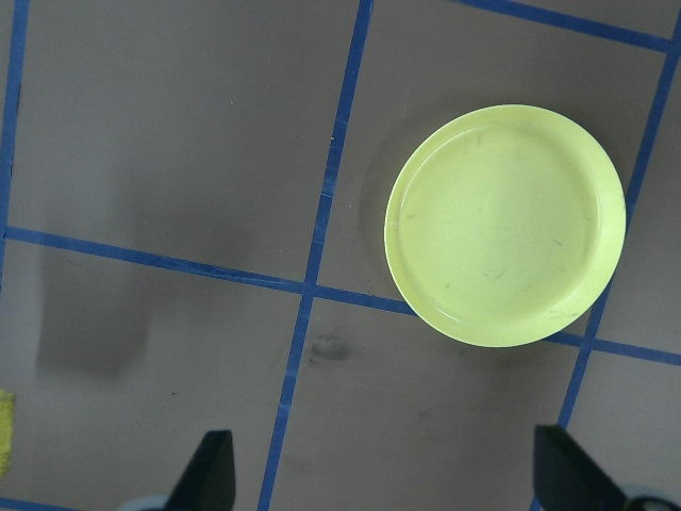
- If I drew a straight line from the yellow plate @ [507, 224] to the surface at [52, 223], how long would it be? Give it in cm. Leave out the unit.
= 35.4
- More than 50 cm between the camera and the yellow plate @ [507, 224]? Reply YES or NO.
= NO
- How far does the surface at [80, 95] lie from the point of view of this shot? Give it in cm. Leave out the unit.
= 36.3
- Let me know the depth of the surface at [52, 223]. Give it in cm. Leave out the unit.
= 38.0
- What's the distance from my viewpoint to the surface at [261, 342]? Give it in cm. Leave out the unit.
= 40.3
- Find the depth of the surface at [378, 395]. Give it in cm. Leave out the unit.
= 41.5
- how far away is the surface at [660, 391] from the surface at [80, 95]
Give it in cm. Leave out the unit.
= 52.7
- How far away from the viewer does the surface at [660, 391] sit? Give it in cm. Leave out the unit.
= 42.2
